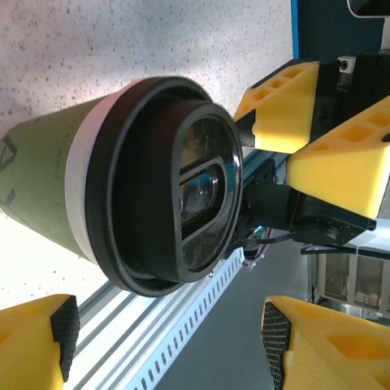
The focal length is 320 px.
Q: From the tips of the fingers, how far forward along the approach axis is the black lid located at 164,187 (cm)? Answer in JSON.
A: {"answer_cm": 2.2}
